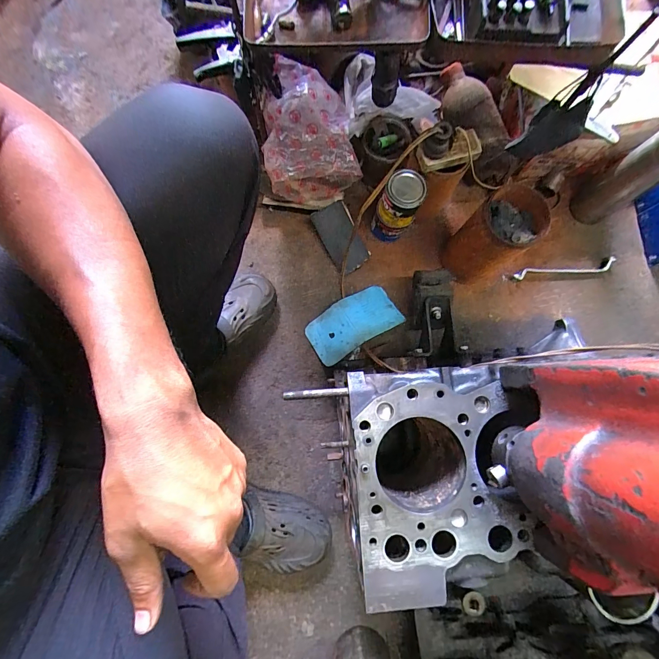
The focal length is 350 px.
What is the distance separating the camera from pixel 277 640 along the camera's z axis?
23.62 inches

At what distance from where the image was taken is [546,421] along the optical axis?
0.971 ft

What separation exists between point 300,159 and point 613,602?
830 millimetres

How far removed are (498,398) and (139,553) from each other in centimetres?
34.8

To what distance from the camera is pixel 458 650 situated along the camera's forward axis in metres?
0.544

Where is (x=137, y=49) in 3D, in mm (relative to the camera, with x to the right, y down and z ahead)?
(-464, -677, 841)

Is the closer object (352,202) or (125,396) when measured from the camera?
(125,396)

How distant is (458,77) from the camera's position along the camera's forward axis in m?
0.650

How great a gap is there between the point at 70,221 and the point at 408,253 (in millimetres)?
598

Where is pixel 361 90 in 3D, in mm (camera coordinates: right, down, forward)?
(55, -417, 606)

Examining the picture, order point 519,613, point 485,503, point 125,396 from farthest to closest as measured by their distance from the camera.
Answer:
point 519,613
point 485,503
point 125,396

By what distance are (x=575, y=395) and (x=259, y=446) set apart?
529 mm

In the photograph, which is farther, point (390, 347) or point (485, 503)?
point (390, 347)

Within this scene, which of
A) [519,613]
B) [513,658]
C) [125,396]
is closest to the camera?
[125,396]

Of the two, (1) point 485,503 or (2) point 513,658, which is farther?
(2) point 513,658

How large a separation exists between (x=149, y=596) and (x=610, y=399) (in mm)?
331

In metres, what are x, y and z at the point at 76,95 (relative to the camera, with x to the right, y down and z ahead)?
(-0.574, -0.531, 0.791)

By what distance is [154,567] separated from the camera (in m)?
0.223

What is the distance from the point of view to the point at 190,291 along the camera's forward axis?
1.703 ft

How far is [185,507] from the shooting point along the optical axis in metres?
0.210

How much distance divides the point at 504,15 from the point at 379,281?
1.417 ft

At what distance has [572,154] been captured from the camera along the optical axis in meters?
0.672

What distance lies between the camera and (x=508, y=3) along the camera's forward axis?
34.7 centimetres
